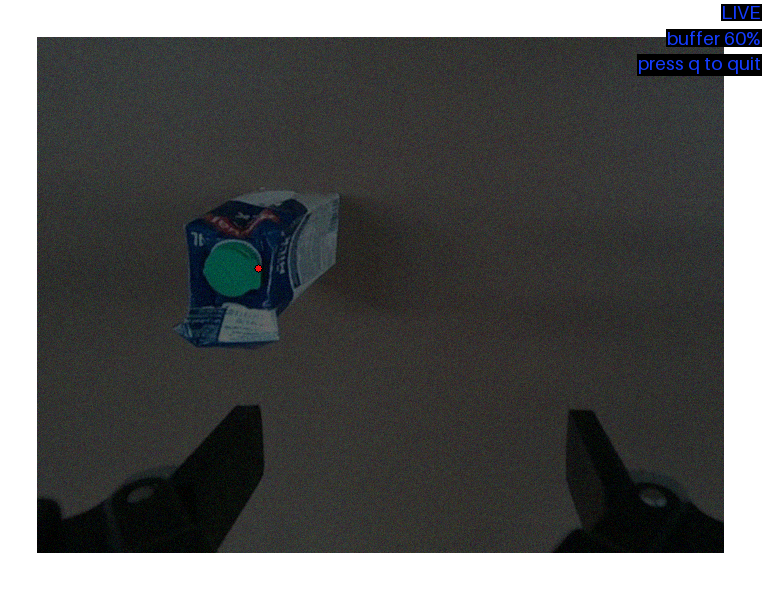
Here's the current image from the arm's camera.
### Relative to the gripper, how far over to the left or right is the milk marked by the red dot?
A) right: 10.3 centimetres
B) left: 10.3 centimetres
B)

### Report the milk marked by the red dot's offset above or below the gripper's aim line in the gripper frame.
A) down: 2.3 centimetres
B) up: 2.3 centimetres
B)

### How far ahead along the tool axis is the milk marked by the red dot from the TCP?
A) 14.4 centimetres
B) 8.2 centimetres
A)

